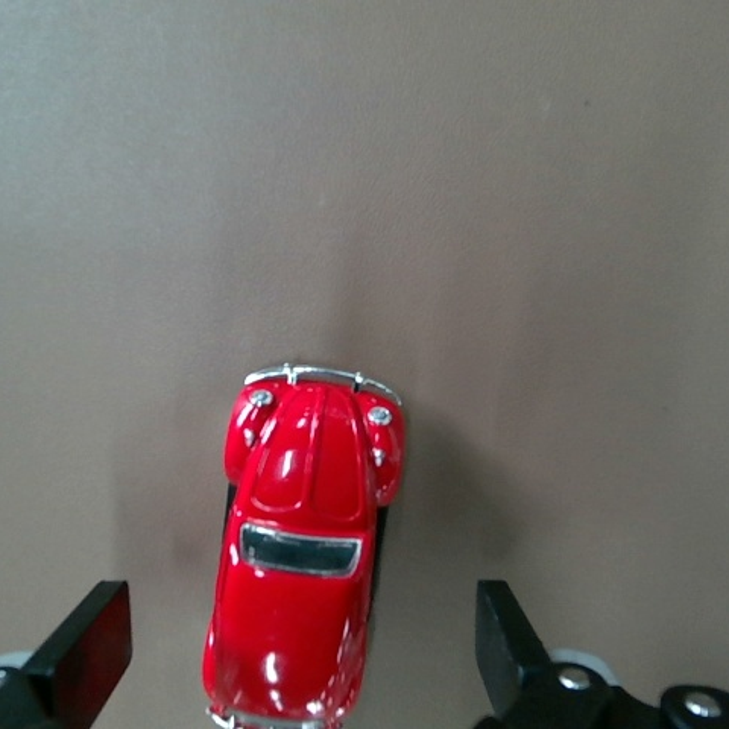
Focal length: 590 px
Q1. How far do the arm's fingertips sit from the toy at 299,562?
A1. roughly 1.3 in

